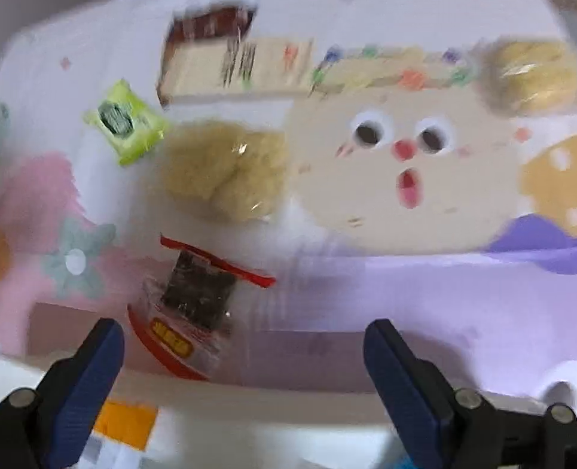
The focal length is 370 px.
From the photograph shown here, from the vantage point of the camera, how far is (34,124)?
29.3cm

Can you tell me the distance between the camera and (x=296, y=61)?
0.810ft

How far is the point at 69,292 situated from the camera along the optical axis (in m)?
0.245

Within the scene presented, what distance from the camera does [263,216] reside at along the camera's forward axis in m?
0.235

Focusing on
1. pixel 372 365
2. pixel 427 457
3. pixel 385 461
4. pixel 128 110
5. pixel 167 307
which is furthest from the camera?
pixel 128 110

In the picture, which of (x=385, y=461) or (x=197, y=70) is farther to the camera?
(x=197, y=70)

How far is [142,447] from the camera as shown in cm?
19.1

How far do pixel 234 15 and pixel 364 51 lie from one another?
4.36 inches

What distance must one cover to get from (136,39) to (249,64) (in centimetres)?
13.9

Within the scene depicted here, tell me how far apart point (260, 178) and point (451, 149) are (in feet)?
0.430

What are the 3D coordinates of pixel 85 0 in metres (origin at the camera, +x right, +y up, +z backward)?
(-0.798, 0.961, -1.097)

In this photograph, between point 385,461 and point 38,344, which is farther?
point 38,344

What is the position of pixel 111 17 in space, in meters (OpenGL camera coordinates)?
(-0.185, 0.237, -0.312)

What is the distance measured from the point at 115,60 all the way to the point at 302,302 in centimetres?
27.9

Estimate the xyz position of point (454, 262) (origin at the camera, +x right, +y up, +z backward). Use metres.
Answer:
(0.104, -0.018, -0.212)

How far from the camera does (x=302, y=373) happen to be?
210mm

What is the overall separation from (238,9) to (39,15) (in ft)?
3.773

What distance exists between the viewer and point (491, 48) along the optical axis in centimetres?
24.1

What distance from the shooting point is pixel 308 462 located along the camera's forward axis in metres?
0.194

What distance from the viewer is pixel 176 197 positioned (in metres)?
0.226

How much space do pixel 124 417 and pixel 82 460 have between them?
45 millimetres

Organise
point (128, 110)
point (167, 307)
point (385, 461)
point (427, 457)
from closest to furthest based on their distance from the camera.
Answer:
point (427, 457) → point (385, 461) → point (167, 307) → point (128, 110)

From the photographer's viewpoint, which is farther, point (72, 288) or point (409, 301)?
point (72, 288)
